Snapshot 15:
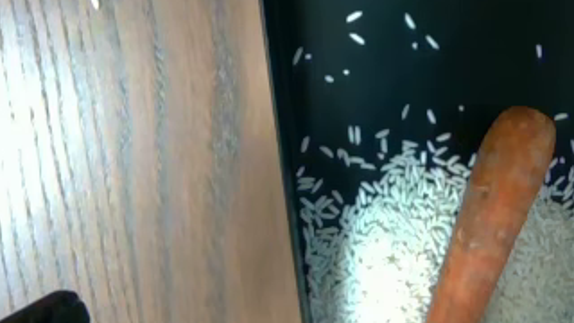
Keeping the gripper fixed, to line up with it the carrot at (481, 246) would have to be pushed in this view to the left.
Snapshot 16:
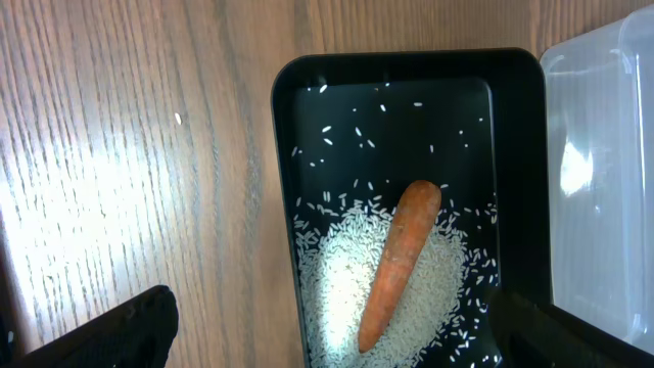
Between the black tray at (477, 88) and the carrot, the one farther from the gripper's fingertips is the black tray.
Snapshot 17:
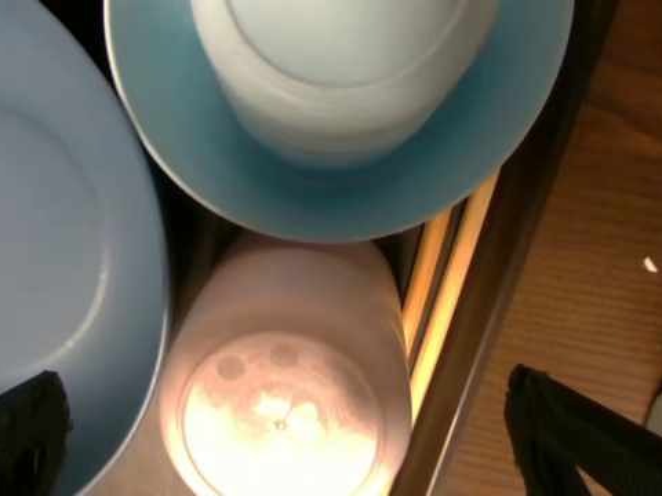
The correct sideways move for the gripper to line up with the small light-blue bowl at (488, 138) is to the right.
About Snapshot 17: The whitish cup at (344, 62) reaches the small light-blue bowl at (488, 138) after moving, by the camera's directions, 4.5cm to the right, 0.4cm down and 3.9cm forward.
